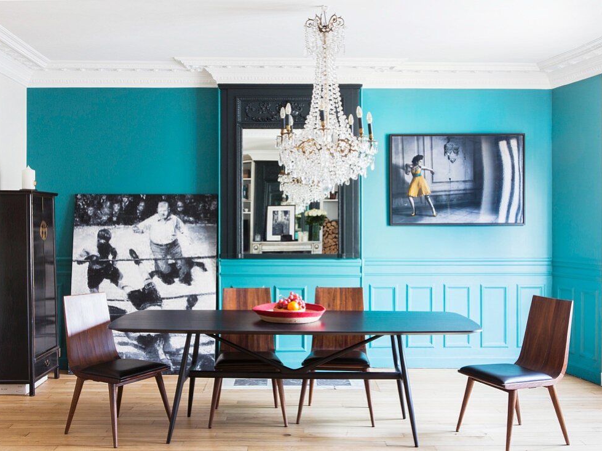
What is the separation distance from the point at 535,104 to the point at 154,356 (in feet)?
14.1

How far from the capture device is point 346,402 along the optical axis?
4.21m

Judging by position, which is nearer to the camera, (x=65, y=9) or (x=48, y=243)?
(x=65, y=9)

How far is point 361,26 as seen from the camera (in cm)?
409

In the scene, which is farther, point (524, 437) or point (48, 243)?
point (48, 243)

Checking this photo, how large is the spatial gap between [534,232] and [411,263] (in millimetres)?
1215

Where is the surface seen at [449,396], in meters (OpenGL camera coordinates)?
(1.18, -1.36, -4.38)

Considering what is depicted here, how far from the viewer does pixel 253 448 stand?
3.33m

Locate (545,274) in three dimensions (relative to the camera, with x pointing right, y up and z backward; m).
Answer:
(2.32, -0.46, -5.22)

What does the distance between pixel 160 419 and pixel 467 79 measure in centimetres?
400

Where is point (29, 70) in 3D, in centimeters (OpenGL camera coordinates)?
(-249, 142, -505)

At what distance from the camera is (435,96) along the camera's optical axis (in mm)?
5243

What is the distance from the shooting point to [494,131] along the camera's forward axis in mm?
5239

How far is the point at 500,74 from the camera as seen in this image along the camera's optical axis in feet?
17.0

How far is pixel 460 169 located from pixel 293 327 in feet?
8.86

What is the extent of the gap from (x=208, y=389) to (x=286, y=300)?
1446 mm

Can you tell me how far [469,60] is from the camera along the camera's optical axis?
4.98 meters

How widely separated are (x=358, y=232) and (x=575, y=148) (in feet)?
6.85

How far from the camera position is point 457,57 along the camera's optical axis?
4876 millimetres

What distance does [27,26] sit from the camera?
161 inches

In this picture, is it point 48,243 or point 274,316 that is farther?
point 48,243
